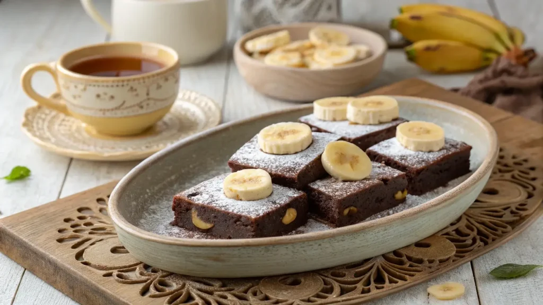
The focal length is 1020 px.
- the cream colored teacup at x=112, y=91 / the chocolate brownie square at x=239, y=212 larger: the cream colored teacup
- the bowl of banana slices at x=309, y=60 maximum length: 0.13 m
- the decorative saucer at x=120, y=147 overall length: 0.15 m
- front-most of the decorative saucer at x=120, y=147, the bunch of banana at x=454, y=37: the decorative saucer
